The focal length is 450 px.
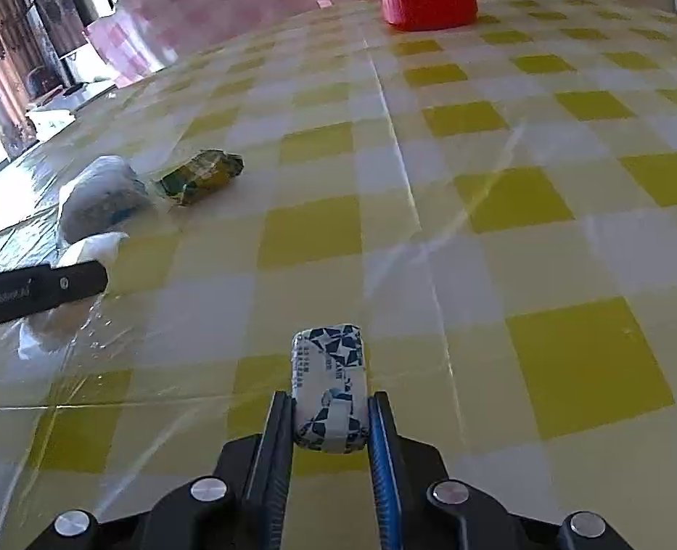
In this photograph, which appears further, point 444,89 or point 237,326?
point 444,89

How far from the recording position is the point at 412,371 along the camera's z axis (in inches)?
6.52

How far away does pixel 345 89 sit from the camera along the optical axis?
0.409 meters

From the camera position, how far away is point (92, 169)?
31.7cm

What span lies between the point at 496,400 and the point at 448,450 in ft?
0.084

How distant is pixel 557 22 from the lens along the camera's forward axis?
50.0 centimetres

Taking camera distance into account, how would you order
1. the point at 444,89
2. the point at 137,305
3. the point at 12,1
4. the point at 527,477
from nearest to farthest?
the point at 527,477
the point at 137,305
the point at 444,89
the point at 12,1

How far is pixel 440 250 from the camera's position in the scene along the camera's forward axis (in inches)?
8.30

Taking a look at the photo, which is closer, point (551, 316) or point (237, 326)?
point (551, 316)

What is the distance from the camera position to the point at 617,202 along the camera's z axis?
0.209 m

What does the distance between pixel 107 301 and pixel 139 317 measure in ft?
0.122

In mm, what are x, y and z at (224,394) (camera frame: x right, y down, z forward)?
(-47, 49, 175)

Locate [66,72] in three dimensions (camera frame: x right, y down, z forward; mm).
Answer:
(-2708, -2078, 3545)

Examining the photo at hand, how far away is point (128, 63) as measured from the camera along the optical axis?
1054mm

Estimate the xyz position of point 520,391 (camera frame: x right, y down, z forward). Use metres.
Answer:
(0.066, 0.041, 0.147)

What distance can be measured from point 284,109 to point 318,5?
969 millimetres

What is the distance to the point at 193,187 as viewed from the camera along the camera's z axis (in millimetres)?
290

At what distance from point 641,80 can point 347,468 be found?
42.4cm

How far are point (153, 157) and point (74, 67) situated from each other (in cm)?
417.6

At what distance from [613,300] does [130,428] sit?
0.215m

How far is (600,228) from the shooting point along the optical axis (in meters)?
0.198

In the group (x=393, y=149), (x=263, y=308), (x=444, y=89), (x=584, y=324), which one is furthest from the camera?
(x=444, y=89)
